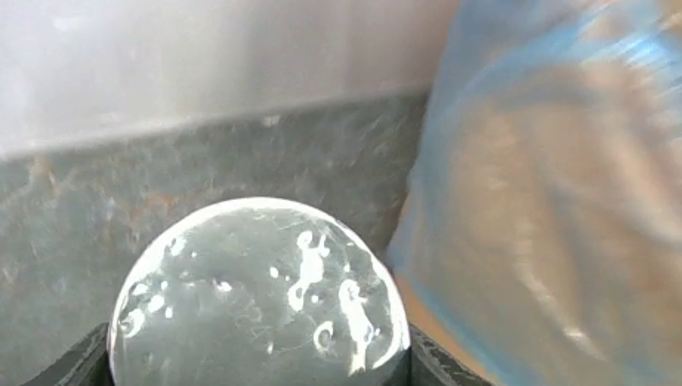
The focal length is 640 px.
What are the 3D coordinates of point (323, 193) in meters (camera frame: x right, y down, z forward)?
(-0.012, 0.001, 0.387)

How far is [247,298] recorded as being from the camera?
11.3 centimetres

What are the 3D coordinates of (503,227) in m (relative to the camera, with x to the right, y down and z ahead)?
(0.046, 0.010, 0.187)

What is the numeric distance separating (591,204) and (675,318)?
0.030 metres

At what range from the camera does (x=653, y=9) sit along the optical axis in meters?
0.142

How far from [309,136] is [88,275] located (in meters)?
0.157

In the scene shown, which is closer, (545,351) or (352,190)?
(545,351)

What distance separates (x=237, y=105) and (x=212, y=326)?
291mm

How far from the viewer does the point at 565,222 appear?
163 mm

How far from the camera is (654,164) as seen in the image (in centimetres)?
13.7

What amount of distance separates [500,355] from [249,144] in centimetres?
21.6

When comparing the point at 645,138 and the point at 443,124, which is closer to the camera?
the point at 645,138

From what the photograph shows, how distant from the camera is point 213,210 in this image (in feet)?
0.395

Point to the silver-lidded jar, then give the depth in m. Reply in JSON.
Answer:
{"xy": [259, 330], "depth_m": 0.112}

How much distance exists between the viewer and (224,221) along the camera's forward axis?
0.390 feet

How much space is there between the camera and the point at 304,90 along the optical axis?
0.397 meters

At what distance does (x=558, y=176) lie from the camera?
0.161m

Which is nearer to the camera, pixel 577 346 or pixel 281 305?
pixel 281 305
